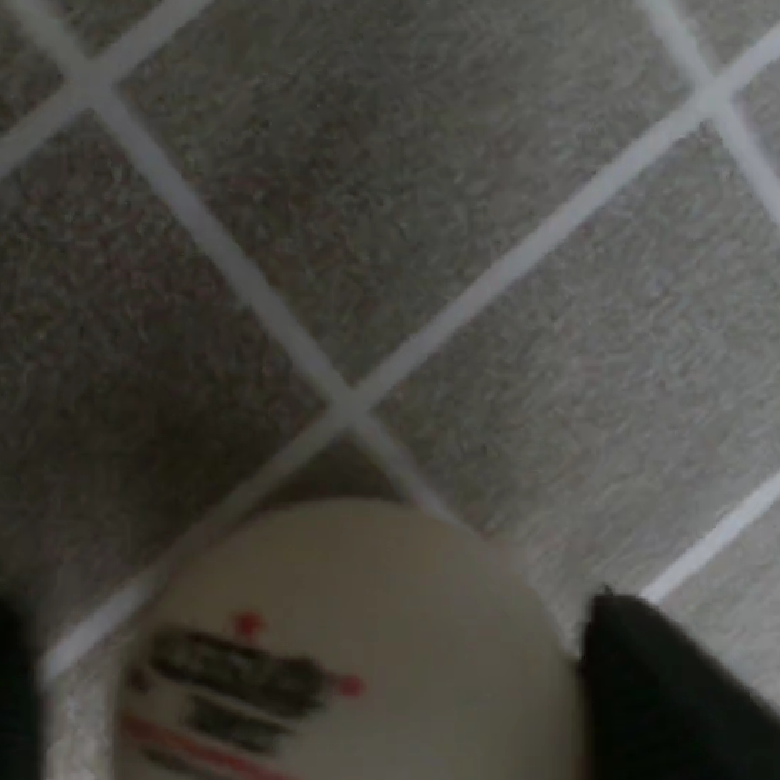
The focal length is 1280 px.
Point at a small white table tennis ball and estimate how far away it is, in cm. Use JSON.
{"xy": [350, 722], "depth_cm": 9.1}
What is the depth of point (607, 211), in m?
0.118
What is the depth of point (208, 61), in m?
0.110
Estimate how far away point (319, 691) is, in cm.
9.2
